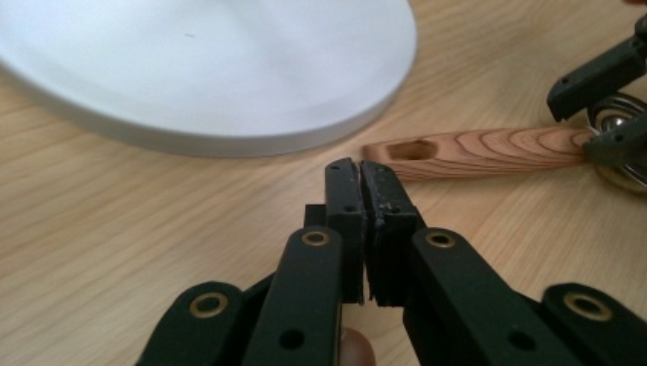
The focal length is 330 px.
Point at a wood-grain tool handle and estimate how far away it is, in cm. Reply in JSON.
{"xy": [467, 154], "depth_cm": 13.4}
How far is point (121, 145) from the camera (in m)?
0.116
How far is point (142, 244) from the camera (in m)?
0.101
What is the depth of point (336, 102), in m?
0.139
